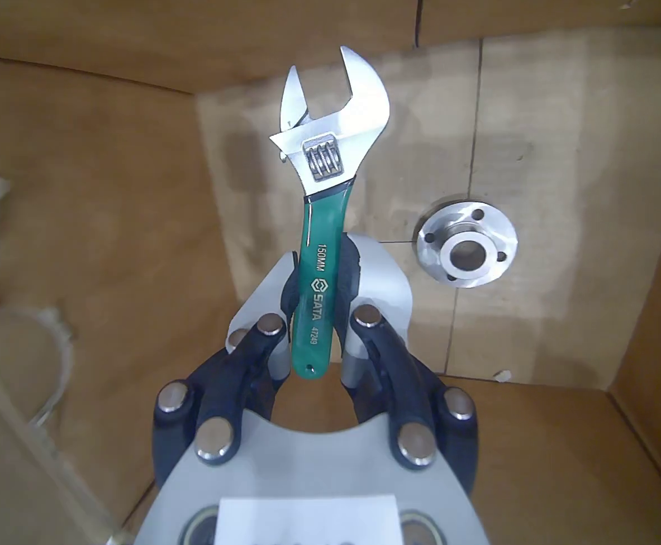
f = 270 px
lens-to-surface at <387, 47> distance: 12.4 cm
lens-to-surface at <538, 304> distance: 16.9 cm
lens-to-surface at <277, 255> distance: 20.5 cm
